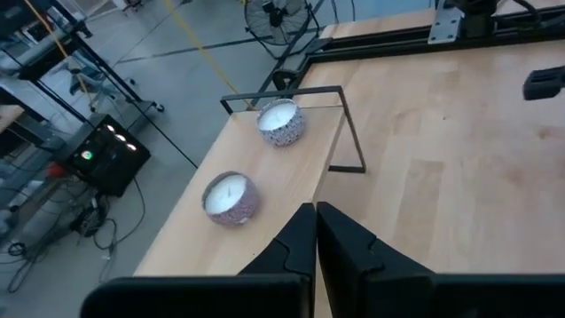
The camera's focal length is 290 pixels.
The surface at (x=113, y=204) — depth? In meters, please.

about 2.291 m

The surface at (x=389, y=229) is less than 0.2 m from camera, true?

no

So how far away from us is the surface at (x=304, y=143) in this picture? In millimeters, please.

about 371 mm

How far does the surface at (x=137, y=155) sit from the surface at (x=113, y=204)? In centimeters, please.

about 43.8 cm

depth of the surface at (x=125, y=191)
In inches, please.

about 92.5 in

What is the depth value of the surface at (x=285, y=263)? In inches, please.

about 2.4 in

